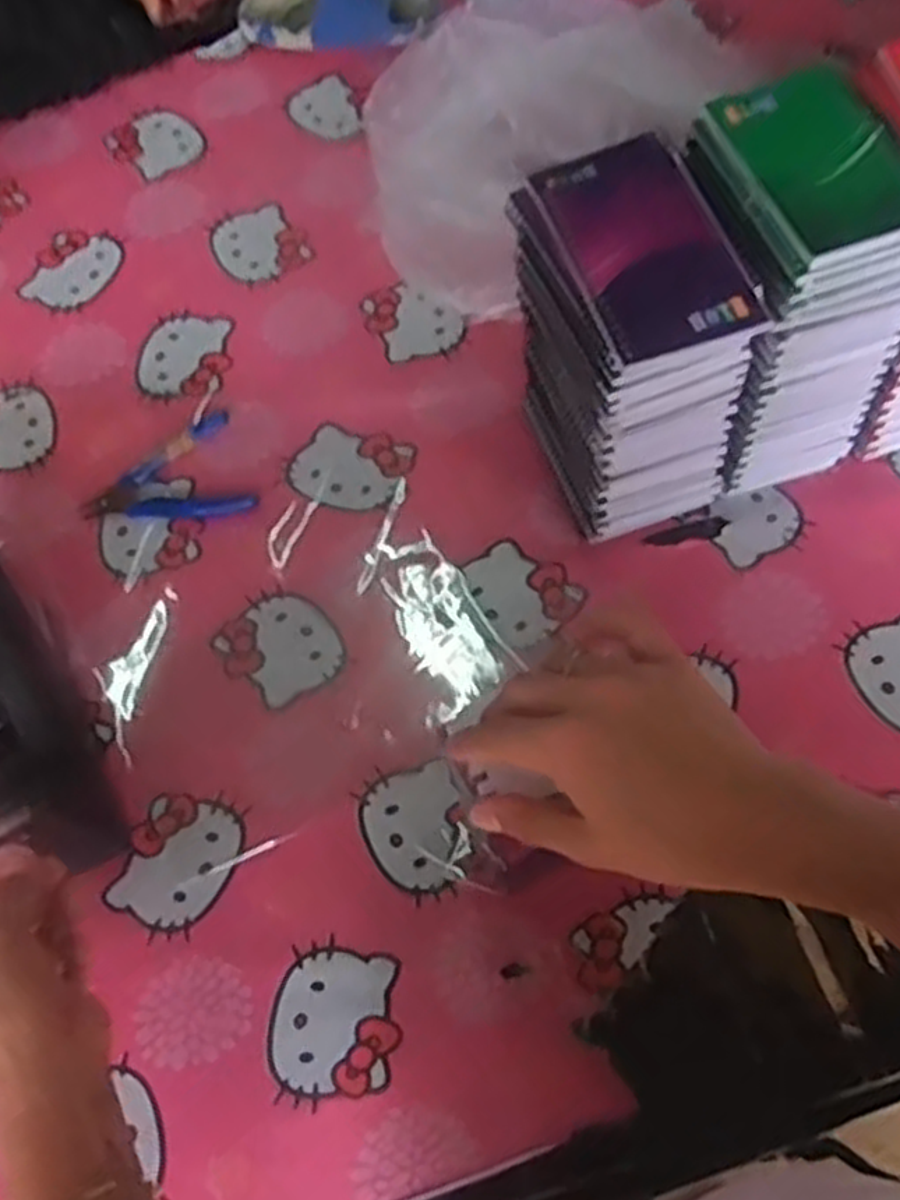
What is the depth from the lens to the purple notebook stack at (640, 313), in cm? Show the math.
Opposite edges: (642, 134), (642, 529)
Real size across the line of sight ~ 24.3 cm
Size in the image = 529 - 134 = 395 px
Focal length ~ 1000 px
Depth = focal length * real size / size in the image = 1000 * 24.3 / 395 = 61.5 cm
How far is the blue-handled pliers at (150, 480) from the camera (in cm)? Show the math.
Opposite edges: (86, 512), (227, 411)
Real size across the line of sight ~ 12.5 cm
Size in the image = sqrt((227 - 86)**2 + (512 - 411)**2) = 173 px
Depth = focal length * real size / size in the image = 1000 * 12.5 / 173 = 72.3 cm
